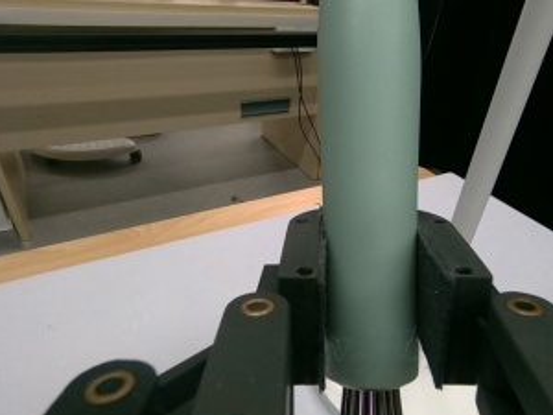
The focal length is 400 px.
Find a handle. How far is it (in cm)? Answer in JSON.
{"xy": [369, 185], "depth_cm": 8.9}
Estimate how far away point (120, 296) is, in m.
0.378
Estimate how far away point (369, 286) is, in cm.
9.1
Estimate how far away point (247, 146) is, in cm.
216.0
